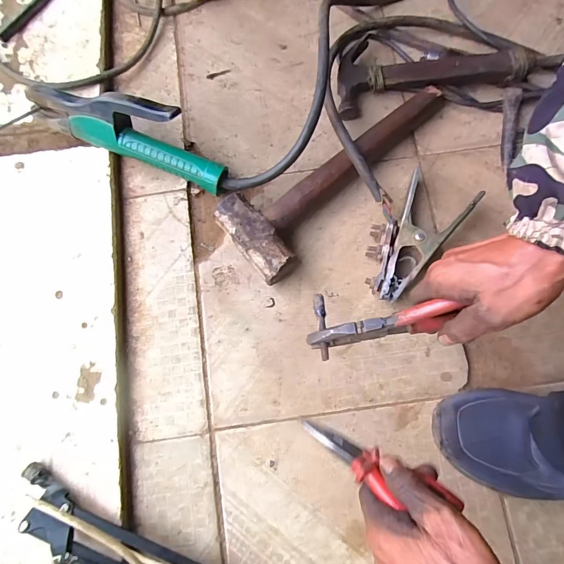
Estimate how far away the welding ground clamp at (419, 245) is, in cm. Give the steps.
Edge pixels: (481, 191), (394, 301)
True size parallel to the image plane ≈ 16.6 cm
Apparent size = √((481 - 394)² + (301 - 191)²) = 140 px
Focal length ≈ 360 px
Distance from the camera = focal length × true size / apparent size = 360 × 16.6 / 140 = 42.7 cm
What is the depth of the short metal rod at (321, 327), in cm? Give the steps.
Edge pixels: (317, 293), (325, 361)
True size parallel to the image plane ≈ 6.7 cm
Apparent size = √((325 - 317)² + (361 - 293)²) = 68 px
Distance from the camera = focal length × true size / apparent size = 360 × 6.7 / 68 = 35.5 cm
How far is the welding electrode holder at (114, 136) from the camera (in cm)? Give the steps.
Edge pixels: (25, 90), (227, 171)
True size parallel to the image plane ≈ 26.7 cm
Apparent size = √((227 - 25)² + (171 - 90)²) = 218 px
Distance from the camera = focal length × true size / apparent size = 360 × 26.7 / 218 = 44.1 cm
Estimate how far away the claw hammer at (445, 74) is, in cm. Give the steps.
Edge pixels: (340, 97), (528, 53)
True size parallel to the image plane ≈ 25.3 cm
Apparent size = √((528 - 340)² + (97 - 53)²) = 193 px
Distance from the camera = focal length × true size / apparent size = 360 × 25.3 / 193 = 47.2 cm
